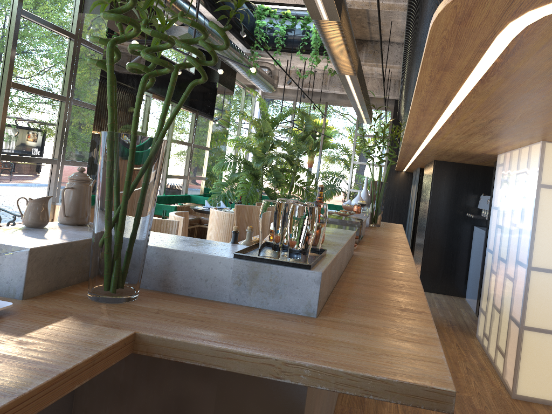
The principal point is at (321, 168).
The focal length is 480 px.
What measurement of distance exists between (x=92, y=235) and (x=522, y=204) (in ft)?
11.7

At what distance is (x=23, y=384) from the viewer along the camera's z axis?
906mm

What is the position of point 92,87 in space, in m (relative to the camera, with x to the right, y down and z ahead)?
(-2.97, -1.05, 6.20)

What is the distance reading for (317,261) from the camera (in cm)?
175

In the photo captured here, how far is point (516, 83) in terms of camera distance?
2.09 meters

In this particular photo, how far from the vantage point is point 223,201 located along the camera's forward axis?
9875mm

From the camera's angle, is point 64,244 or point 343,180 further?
point 343,180

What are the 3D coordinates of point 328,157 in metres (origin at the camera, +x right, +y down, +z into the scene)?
(0.20, -0.32, 14.05)

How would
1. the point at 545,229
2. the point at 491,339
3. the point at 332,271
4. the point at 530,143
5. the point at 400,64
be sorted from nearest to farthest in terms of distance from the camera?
the point at 332,271 → the point at 545,229 → the point at 530,143 → the point at 491,339 → the point at 400,64

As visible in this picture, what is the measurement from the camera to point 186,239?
1.91 metres

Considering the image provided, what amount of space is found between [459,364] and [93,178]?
4.98 metres

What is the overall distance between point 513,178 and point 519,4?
11.7 ft

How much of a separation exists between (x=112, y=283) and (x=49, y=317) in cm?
20

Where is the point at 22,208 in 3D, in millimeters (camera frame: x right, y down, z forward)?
(-3588, 475, 5739)

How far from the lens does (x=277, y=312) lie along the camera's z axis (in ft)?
5.22

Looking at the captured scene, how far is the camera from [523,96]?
2.32 meters

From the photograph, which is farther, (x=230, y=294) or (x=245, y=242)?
(x=245, y=242)

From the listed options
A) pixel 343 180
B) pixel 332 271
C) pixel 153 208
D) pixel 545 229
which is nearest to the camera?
pixel 153 208

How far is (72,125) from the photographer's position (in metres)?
6.21

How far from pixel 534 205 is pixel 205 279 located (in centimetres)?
297

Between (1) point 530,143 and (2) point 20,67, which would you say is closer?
(1) point 530,143

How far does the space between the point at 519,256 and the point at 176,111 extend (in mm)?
3391

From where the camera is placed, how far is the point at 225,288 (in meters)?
1.63
